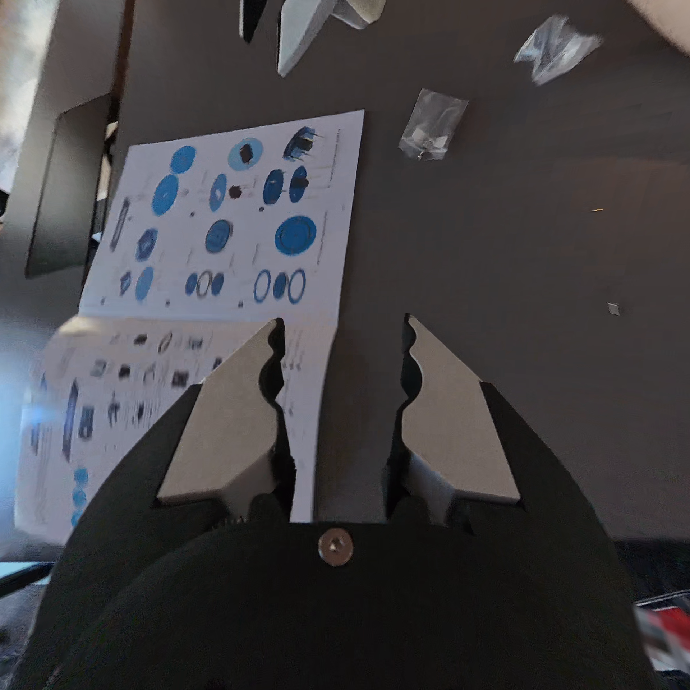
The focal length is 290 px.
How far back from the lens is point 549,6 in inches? 9.7 inches.
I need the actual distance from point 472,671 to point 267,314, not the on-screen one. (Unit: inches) 9.2 inches.
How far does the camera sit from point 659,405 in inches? 6.6 inches.
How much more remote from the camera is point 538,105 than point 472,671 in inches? 7.5 inches.
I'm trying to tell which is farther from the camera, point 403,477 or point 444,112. Point 444,112.
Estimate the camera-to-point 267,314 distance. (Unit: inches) 9.7 inches.
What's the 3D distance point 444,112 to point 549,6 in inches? 5.0 inches.
